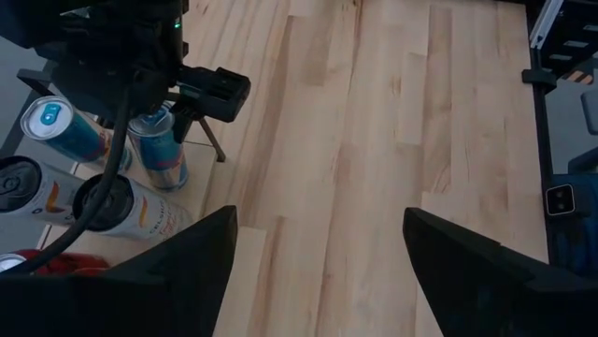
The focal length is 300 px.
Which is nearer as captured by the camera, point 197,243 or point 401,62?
point 197,243

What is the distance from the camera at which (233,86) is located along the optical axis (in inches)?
10.97

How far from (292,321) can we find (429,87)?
459 mm

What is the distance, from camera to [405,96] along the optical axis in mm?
545

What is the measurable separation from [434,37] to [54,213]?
25.98 inches

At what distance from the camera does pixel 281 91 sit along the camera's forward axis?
0.543 metres

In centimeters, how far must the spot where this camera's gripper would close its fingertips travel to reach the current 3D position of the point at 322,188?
37.8

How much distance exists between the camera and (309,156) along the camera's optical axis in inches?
19.82

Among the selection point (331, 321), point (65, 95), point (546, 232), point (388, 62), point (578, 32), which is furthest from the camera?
point (578, 32)

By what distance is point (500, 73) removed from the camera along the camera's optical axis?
568 mm

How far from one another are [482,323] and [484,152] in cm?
52.4

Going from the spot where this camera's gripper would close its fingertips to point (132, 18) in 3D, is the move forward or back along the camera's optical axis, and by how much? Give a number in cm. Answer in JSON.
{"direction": "forward", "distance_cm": 9.7}

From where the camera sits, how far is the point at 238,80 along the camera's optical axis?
285 millimetres

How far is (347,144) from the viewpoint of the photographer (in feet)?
1.680

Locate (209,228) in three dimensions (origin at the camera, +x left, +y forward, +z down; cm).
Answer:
(2.5, 8.2, 1.6)

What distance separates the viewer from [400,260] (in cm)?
45.2

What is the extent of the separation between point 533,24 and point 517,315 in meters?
0.766

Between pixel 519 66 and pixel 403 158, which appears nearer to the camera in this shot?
pixel 403 158

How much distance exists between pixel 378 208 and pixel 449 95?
0.255 m

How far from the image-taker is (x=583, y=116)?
21.71 inches

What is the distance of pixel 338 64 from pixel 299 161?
0.683 ft

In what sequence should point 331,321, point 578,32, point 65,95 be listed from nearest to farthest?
point 65,95
point 331,321
point 578,32

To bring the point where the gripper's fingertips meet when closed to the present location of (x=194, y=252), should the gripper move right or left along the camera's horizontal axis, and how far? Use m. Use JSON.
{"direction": "left", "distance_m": 0.034}

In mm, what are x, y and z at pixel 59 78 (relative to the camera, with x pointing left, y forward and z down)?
(169, 209, -65)

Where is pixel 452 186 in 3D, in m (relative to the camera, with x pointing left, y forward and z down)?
(-0.248, 0.492, 0.025)

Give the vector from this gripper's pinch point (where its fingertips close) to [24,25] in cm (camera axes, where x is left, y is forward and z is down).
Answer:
(15.4, 4.7, -9.5)

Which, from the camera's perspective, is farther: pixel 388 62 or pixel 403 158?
pixel 388 62
